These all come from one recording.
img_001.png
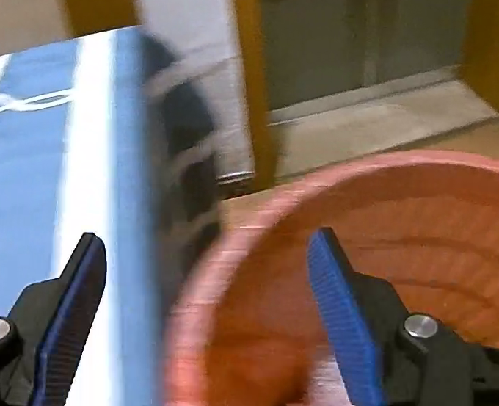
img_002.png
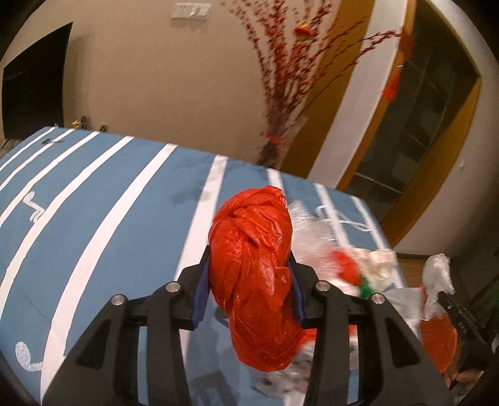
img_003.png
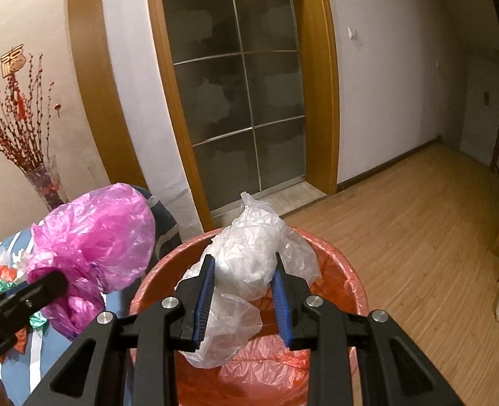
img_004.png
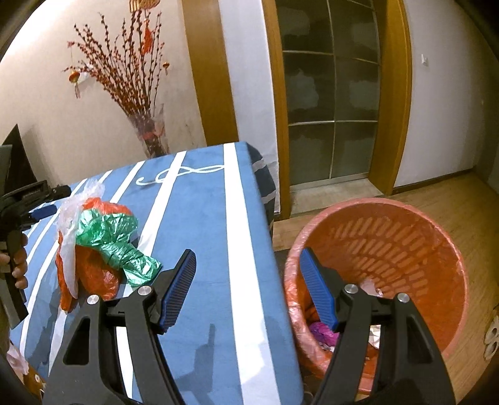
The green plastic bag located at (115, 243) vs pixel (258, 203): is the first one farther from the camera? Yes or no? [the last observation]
No.
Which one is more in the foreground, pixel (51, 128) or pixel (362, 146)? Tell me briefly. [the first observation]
Depth-wise, of pixel (51, 128) and pixel (362, 146), the nearer is pixel (51, 128).
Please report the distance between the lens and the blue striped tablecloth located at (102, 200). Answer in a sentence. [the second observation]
The distance from the camera to the blue striped tablecloth located at (102, 200) is 25 cm.
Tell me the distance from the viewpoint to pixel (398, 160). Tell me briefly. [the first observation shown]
Measured from the camera, pixel (398, 160) is 30 cm away.
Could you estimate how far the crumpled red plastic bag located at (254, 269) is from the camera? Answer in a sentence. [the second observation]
The image puts the crumpled red plastic bag located at (254, 269) at a depth of 9 cm.
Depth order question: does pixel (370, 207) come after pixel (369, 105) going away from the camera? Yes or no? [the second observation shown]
Yes.
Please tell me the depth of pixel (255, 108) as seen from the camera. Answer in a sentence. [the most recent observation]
From the look of it, pixel (255, 108) is 86 cm from the camera.
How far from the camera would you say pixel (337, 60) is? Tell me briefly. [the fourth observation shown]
From the lens, pixel (337, 60) is about 95 cm away.
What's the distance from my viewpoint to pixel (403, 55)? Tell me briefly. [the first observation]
In camera coordinates, pixel (403, 55) has a depth of 154 cm.
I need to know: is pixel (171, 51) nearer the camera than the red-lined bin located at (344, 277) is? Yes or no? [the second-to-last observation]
No.
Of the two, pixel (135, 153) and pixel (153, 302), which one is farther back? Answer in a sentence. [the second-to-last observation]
Comparing pixel (153, 302) and pixel (135, 153), the more distant object is pixel (135, 153).
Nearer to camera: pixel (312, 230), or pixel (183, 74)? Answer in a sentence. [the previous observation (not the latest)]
Of pixel (312, 230) and pixel (183, 74), the lower depth value goes to pixel (183, 74).
